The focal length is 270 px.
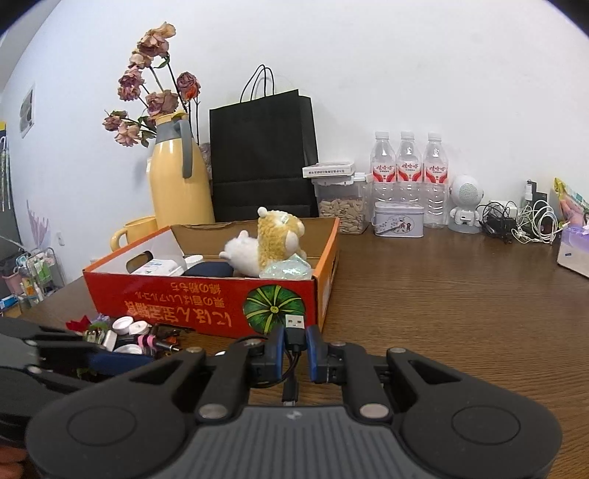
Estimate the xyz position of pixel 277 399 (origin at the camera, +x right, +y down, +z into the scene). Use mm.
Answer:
(-14, 102, 192)

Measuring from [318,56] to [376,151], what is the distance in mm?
300

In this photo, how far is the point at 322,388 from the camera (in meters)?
0.199

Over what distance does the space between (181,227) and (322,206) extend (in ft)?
0.973

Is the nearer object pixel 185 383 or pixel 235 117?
pixel 185 383

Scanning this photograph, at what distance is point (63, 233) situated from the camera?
1.203m

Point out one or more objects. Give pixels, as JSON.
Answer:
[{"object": "USB cable", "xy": [295, 326]}]

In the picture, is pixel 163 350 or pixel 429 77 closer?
pixel 163 350

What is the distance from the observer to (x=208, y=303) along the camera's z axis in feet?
0.838

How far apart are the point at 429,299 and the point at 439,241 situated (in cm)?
25.2

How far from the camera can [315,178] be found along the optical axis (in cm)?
54.2

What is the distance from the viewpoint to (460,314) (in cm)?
26.7

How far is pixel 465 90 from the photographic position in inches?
18.41

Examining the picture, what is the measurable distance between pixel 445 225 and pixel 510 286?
324mm

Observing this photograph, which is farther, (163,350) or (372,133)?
(372,133)

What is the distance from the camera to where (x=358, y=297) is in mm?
331

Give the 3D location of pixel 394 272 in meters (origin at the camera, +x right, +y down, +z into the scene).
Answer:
(0.148, 0.009, 0.388)

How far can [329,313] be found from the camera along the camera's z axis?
0.995 ft
